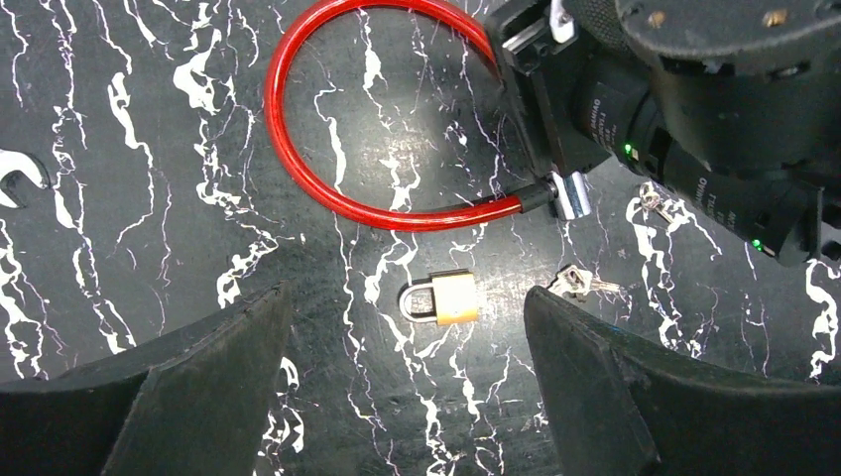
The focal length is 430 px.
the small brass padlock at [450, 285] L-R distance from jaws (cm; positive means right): 3.0
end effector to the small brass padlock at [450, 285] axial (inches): 3.8
